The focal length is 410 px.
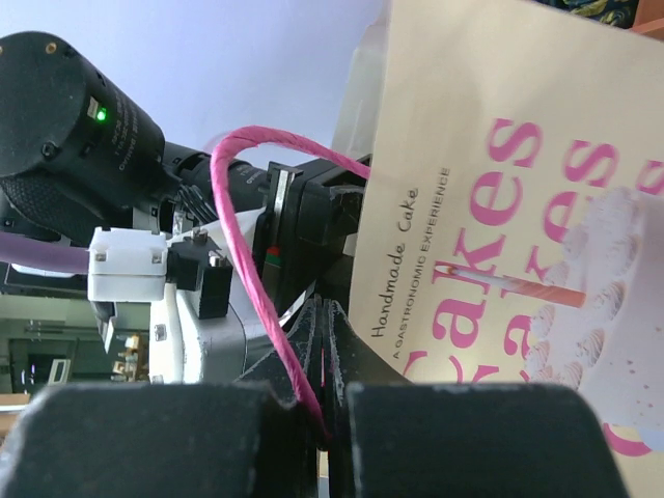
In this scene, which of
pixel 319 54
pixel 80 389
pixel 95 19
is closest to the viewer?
pixel 80 389

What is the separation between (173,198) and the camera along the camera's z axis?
199 millimetres

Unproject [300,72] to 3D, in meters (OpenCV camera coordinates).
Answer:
(-0.048, -0.284, 0.645)

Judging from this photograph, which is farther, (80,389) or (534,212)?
(534,212)

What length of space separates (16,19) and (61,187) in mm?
514

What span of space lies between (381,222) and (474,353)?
7.9 cm

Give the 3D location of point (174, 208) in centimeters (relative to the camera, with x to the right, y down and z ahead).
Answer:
(-7.7, -2.1, 20.2)

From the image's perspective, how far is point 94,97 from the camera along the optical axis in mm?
147

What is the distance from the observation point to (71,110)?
0.463ft

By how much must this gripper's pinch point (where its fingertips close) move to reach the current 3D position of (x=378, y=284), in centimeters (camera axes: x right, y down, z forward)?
(2.1, -0.7, 0.9)

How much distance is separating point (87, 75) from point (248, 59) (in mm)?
521

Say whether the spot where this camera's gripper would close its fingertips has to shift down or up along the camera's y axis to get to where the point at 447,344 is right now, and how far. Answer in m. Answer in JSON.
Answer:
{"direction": "down", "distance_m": 0.021}

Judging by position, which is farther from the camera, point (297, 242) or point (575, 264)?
point (575, 264)

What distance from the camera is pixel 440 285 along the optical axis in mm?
165

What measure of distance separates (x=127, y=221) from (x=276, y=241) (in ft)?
0.287

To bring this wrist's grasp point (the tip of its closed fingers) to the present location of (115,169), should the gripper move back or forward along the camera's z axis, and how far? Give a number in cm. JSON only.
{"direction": "forward", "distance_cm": 1.9}

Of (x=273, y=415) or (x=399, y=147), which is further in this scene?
(x=399, y=147)

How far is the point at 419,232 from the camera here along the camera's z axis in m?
0.157

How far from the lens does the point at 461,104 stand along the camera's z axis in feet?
0.493

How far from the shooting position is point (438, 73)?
0.491 ft

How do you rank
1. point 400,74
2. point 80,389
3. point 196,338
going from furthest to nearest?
point 400,74 → point 196,338 → point 80,389

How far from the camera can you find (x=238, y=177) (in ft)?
0.647

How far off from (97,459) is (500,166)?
0.540 feet

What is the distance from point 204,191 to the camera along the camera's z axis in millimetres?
195

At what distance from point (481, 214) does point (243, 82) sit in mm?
572

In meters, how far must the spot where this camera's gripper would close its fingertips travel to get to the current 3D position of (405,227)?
0.043

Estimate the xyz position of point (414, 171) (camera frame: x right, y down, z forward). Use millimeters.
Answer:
(32, -29, 152)
